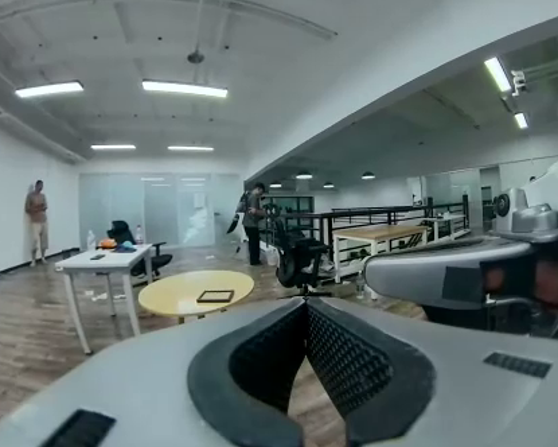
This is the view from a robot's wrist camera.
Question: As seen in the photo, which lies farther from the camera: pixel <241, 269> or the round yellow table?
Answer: pixel <241, 269>

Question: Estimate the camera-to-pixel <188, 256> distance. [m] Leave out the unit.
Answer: 5.07

